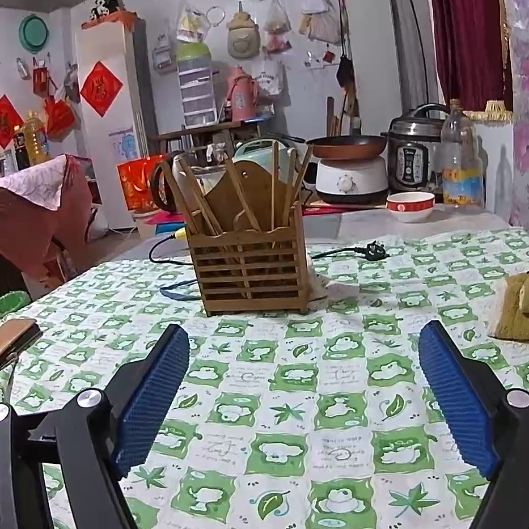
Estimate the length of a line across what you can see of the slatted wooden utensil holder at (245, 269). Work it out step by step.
Actual size ≈ 15.1 cm
Opposite edges: (197, 283), (306, 255)
Size in the image = √((306 − 197)² + (283 − 255)²) = 113 px
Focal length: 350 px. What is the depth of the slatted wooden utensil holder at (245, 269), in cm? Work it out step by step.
Depth = focal length × actual size / size in the image = 350 × 15.1 / 113 = 46.8 cm
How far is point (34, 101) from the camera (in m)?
2.208
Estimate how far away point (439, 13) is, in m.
0.965
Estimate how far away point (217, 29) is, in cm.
229.2
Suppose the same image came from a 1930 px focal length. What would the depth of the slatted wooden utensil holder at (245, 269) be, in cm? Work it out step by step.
Depth = focal length × actual size / size in the image = 1930 × 15.1 / 113 = 257.9 cm
